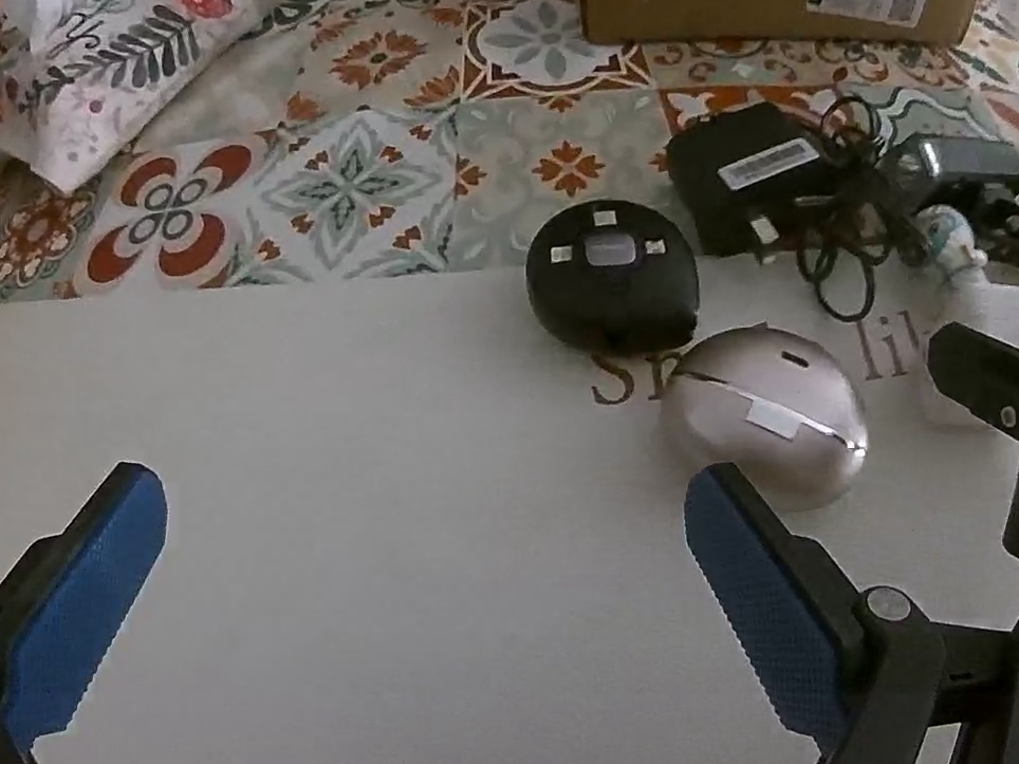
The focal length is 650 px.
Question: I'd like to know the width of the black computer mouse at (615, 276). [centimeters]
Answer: 5.4 cm

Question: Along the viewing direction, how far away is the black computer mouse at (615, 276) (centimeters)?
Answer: 19.1 cm

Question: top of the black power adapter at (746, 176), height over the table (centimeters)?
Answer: 3.4 cm

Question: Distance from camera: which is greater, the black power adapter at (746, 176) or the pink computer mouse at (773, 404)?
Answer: the black power adapter

